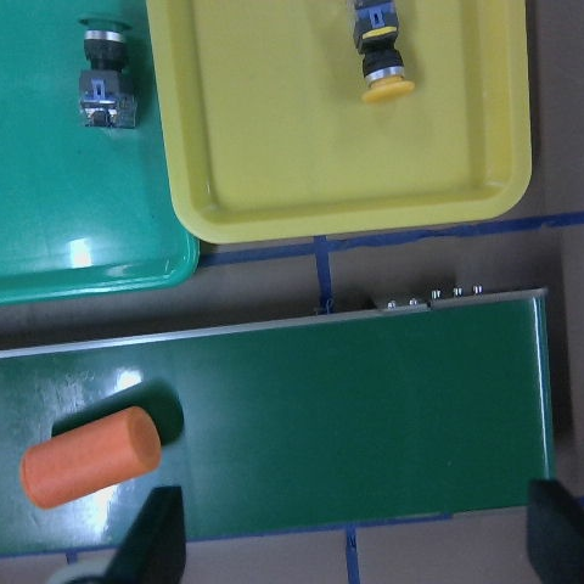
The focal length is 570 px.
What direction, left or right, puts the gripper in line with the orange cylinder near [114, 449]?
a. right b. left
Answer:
b.
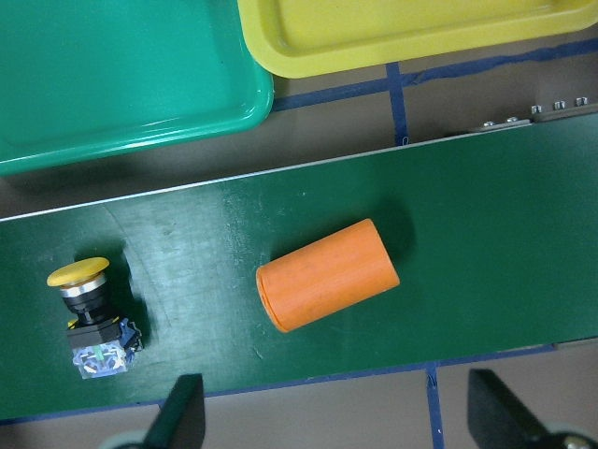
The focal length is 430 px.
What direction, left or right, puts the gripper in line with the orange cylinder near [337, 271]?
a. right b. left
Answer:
a.
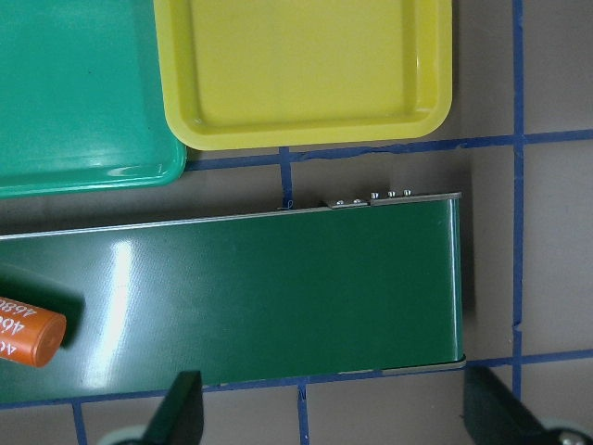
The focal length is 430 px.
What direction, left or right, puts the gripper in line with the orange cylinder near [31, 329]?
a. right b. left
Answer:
b.
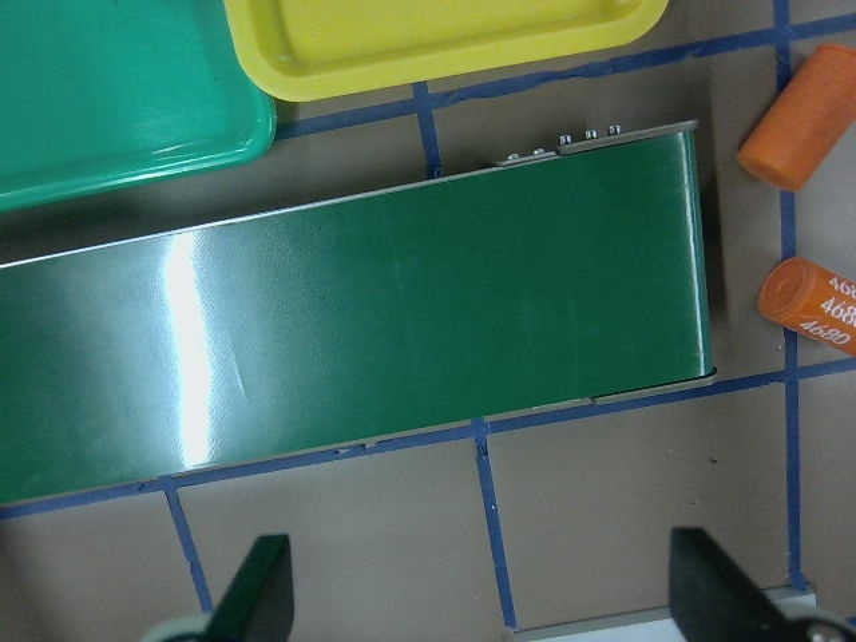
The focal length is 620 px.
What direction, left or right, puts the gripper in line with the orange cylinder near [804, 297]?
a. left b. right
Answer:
b.
